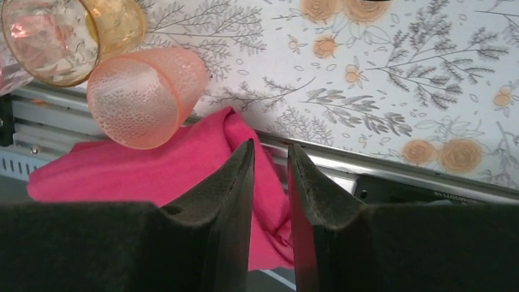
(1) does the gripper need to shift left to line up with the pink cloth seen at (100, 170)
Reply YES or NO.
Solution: YES
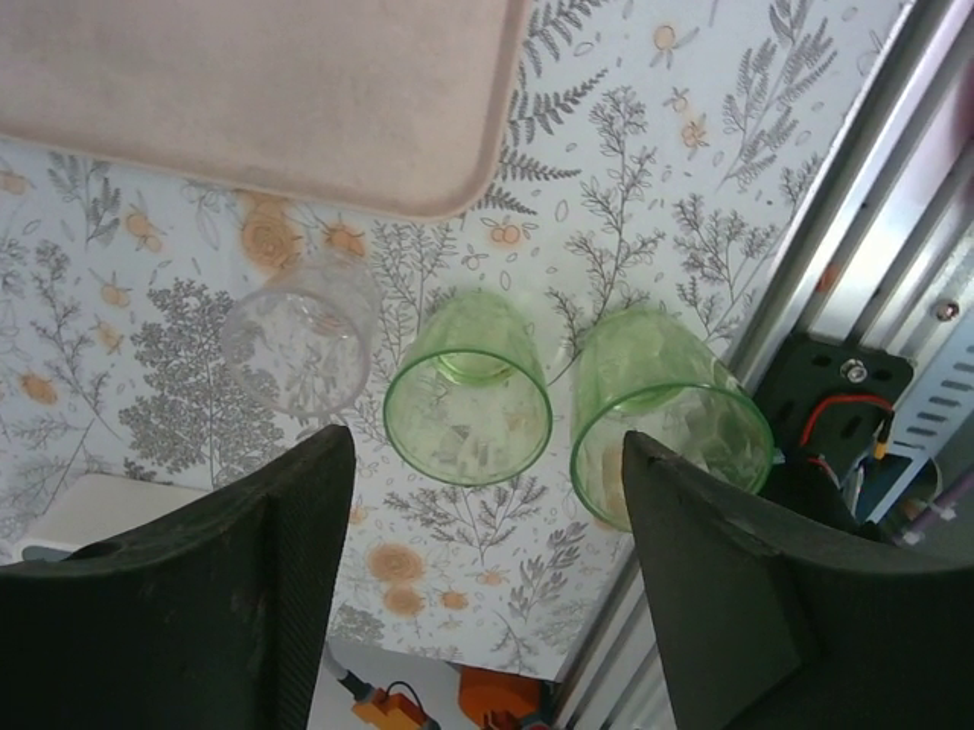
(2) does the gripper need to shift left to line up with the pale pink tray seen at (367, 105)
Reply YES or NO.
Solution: YES
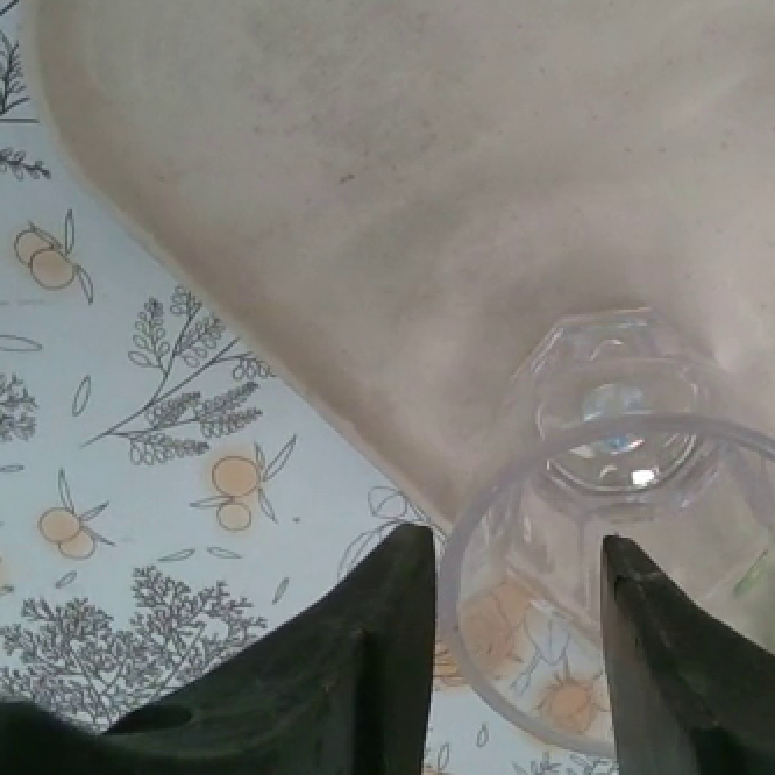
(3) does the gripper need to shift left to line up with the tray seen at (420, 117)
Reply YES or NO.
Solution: YES
